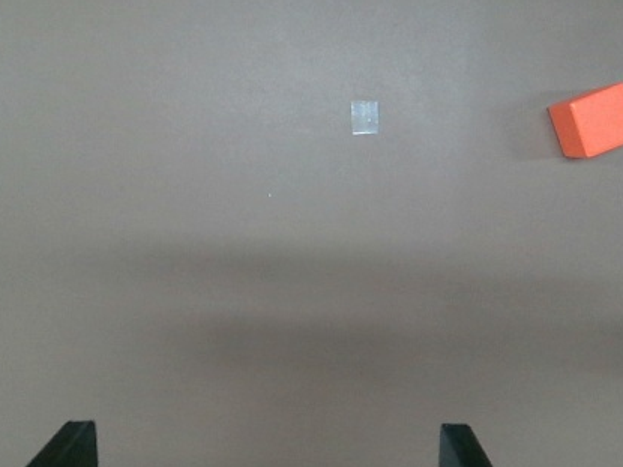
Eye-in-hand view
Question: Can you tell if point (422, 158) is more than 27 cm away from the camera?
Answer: Yes

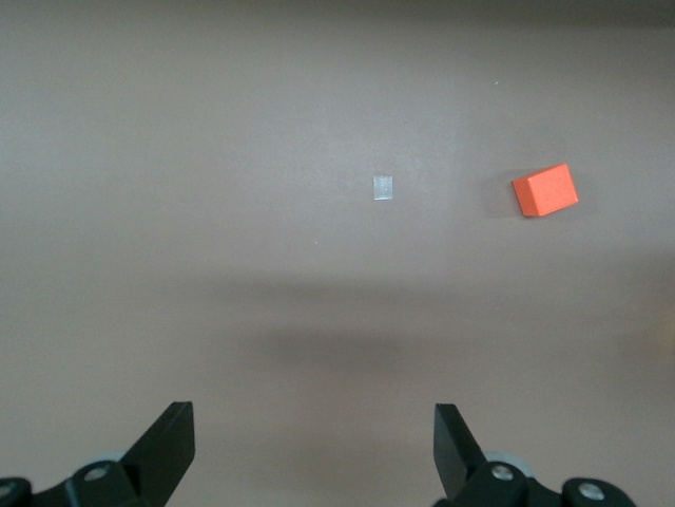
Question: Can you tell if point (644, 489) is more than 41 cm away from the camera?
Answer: Yes

